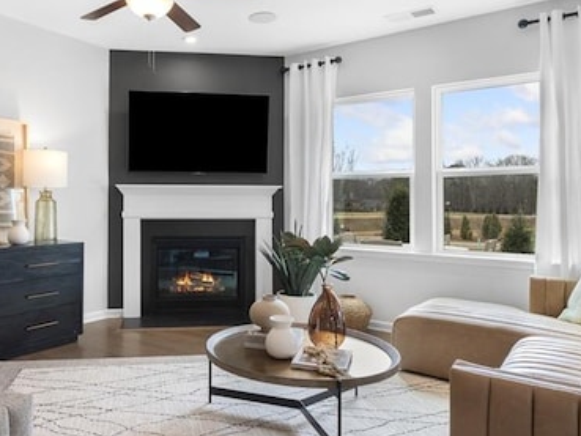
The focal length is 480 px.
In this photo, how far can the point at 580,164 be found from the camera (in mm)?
3948

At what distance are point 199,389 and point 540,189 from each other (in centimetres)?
301

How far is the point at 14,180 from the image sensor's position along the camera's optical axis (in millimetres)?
3860

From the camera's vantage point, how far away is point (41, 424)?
7.84ft

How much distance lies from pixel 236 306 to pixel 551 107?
10.7 feet

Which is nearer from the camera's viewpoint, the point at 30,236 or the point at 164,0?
the point at 164,0

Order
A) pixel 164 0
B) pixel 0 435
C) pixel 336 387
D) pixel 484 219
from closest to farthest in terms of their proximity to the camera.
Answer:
pixel 0 435 < pixel 336 387 < pixel 164 0 < pixel 484 219

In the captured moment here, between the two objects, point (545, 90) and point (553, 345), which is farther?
point (545, 90)

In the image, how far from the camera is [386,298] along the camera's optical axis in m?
4.82

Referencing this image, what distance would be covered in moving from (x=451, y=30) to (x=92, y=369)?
4101 millimetres

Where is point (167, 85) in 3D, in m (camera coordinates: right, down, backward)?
(-1.30, -1.38, -4.89)

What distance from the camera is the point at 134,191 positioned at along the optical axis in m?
4.70

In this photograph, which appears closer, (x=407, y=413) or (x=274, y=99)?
(x=407, y=413)

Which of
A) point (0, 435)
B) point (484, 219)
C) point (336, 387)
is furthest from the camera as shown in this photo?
point (484, 219)

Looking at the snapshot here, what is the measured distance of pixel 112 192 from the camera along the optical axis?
475 cm

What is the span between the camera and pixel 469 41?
14.6ft

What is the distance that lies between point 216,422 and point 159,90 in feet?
11.4

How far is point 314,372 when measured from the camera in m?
2.30

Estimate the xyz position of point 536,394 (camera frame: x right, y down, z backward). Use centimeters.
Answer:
(69, 51, -152)

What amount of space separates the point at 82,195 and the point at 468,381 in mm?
3980

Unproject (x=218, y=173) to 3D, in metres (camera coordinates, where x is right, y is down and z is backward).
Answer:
(-0.79, -0.46, -5.01)

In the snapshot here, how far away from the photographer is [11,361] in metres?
3.33

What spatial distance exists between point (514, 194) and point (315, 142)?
5.91ft
